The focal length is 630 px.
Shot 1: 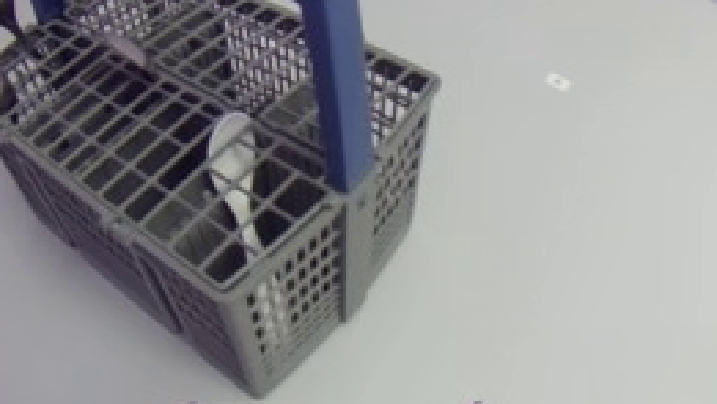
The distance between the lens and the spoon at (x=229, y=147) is 25.8 cm.
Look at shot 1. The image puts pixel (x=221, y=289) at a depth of 22.5 cm.
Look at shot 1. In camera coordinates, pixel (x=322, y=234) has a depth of 25.4 cm.
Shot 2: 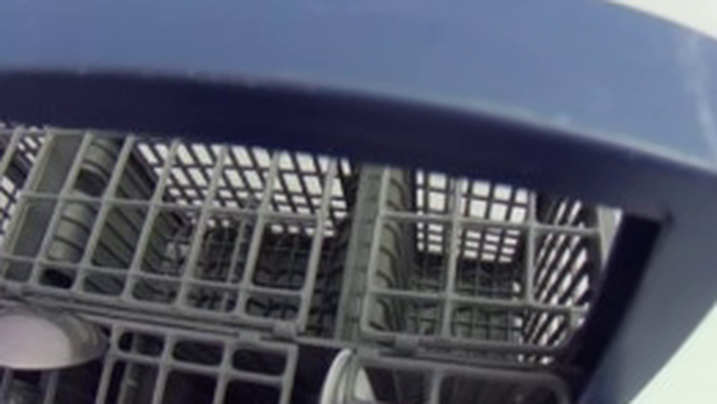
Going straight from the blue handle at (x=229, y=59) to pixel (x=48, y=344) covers 9.6 cm.
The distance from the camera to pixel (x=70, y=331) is 12.1 cm.
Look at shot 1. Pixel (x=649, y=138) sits 43.6 cm from the camera.
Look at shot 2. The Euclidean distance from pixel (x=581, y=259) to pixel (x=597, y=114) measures 10.8 cm.
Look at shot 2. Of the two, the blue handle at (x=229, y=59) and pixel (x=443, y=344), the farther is pixel (x=443, y=344).
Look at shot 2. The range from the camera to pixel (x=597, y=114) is 4.4 cm.
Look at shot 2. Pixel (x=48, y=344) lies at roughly 11.4 cm from the camera.
